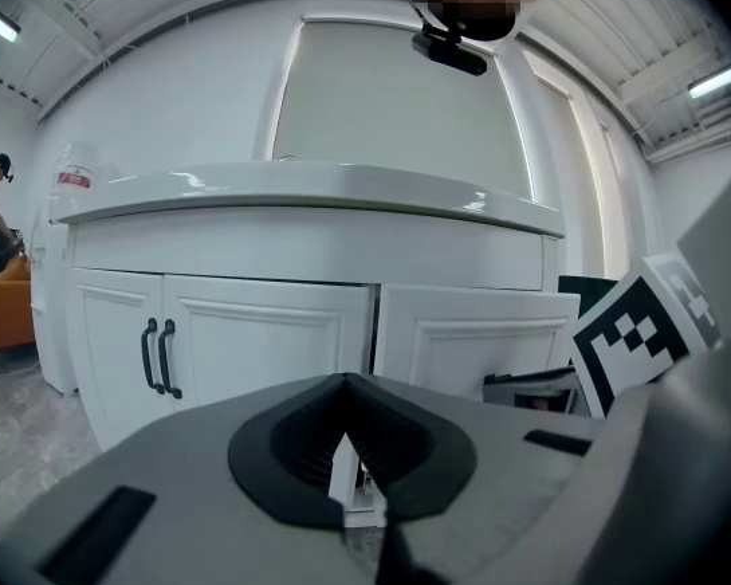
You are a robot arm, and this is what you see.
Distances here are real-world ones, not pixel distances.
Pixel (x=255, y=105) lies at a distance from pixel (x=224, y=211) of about 878mm.
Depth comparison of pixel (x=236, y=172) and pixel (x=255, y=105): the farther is pixel (x=255, y=105).
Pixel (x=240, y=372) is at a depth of 232mm.
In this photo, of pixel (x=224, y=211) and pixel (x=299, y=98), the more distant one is pixel (x=299, y=98).
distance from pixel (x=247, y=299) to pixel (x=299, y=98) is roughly 1223mm
